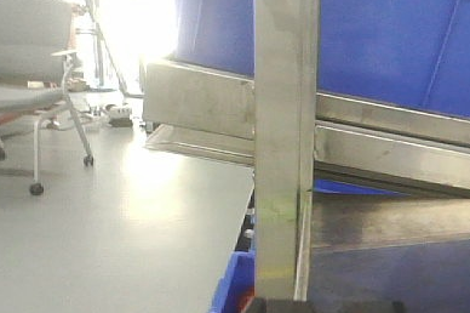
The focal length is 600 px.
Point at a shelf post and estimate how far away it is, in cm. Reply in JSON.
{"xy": [287, 107], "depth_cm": 59.2}
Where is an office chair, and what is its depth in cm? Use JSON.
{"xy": [21, 58], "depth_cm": 260.6}
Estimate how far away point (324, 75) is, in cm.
70.9
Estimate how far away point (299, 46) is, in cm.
57.4
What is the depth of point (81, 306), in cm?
149.7
